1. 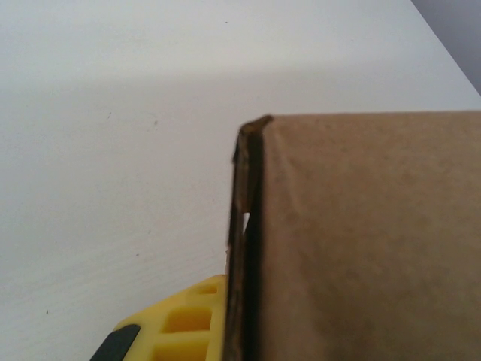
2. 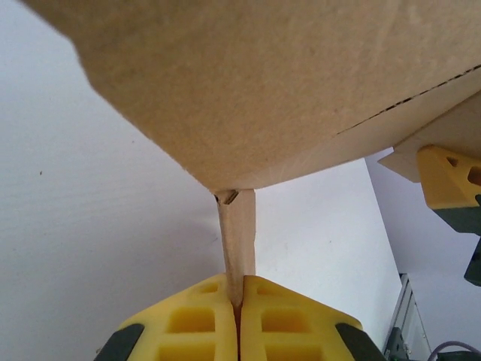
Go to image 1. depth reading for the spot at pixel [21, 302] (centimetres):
18.2
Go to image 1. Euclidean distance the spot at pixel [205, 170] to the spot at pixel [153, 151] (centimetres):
4.7
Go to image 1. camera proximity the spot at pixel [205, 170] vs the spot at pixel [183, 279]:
spot at pixel [183, 279]
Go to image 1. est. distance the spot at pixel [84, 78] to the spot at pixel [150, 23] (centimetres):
10.0
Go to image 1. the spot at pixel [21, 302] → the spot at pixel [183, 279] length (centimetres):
10.1
